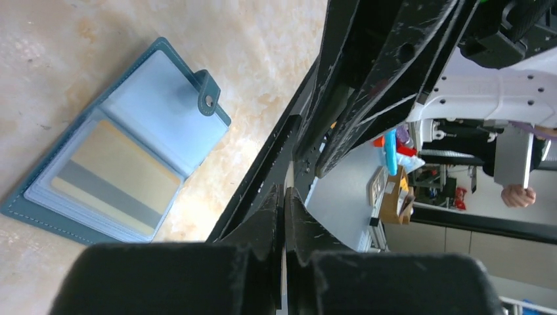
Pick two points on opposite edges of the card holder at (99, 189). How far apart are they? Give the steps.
Physical size ≈ 16.3 cm
Edge pixels: (64, 236), (207, 72)
Apparent size = √((207 - 64)² + (236 - 72)²) = 218 px
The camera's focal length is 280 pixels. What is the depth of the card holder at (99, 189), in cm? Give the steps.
Depth = focal length × physical size / apparent size = 280 × 16.3 / 218 = 20.9 cm
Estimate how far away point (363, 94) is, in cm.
14.9
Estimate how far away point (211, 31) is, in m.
0.29
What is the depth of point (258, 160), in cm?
37.5
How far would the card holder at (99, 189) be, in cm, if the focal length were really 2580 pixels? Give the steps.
Depth = focal length × physical size / apparent size = 2580 × 16.3 / 218 = 192.9 cm
